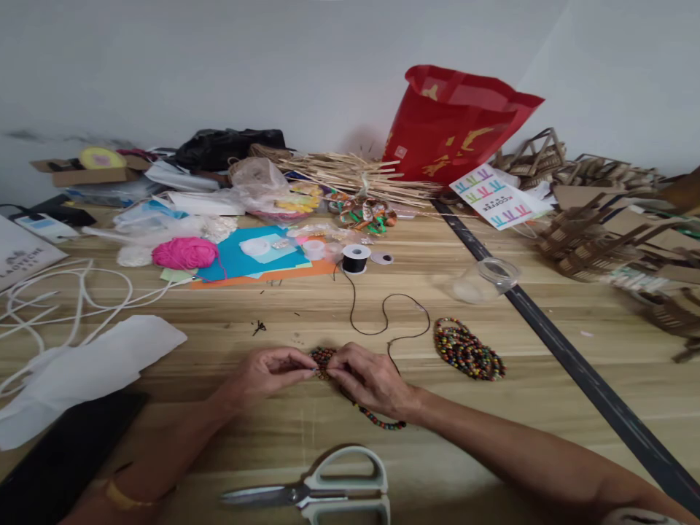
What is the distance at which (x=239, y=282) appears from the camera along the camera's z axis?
456 mm

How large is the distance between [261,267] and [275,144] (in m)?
0.552

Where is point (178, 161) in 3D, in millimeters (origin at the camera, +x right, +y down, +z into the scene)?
(-501, -388, 661)

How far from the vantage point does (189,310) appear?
39.3 centimetres

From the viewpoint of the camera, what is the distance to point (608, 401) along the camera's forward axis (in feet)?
1.105

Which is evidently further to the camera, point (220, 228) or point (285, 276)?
point (220, 228)

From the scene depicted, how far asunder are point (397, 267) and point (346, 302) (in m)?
0.180

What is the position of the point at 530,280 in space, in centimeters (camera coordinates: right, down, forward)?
(43.7, 6.0, 55.4)

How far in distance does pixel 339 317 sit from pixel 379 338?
0.083 meters

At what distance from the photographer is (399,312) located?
430 mm

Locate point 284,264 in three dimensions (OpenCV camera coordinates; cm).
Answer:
(-14.9, 0.7, 51.2)

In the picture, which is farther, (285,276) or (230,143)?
(230,143)

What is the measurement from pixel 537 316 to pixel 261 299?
550 mm

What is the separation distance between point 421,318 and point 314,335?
20.2 centimetres

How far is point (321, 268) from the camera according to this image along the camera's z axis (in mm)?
509

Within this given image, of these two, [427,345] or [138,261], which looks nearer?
[427,345]

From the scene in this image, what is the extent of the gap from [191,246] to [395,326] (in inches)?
17.69

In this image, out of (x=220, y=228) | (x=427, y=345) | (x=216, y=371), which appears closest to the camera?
(x=216, y=371)

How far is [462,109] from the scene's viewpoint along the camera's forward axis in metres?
0.545

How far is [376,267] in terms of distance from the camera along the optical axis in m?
0.533

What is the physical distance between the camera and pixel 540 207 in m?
0.801

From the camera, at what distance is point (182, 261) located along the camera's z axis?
43.9 cm

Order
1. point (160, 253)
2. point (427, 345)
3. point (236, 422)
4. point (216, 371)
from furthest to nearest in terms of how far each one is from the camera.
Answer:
point (160, 253) → point (427, 345) → point (216, 371) → point (236, 422)
